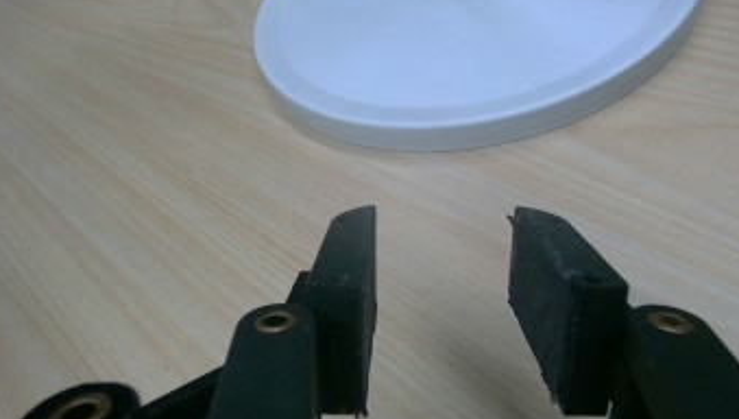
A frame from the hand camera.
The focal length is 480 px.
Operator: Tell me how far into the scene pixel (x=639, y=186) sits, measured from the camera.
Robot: Roughly 14.5 cm from the viewpoint.
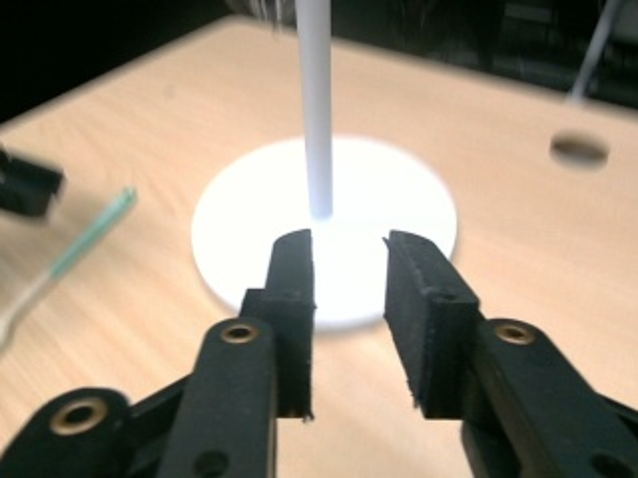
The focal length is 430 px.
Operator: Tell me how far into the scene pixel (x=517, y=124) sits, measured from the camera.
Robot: Roughly 43.8 cm from the viewpoint.
